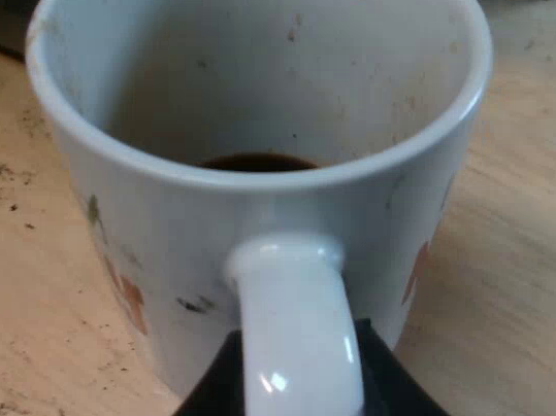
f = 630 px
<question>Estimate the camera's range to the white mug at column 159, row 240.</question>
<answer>10.3 centimetres</answer>
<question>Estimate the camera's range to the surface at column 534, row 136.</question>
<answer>32.8 centimetres</answer>
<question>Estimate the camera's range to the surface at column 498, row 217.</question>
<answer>30.6 centimetres</answer>
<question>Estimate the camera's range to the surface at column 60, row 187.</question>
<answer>32.3 centimetres</answer>
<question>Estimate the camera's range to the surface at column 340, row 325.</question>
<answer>8.6 centimetres</answer>
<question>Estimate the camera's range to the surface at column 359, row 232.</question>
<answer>10.3 centimetres</answer>
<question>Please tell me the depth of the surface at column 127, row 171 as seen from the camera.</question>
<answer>9.3 centimetres</answer>
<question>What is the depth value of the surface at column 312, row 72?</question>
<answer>16.7 centimetres</answer>
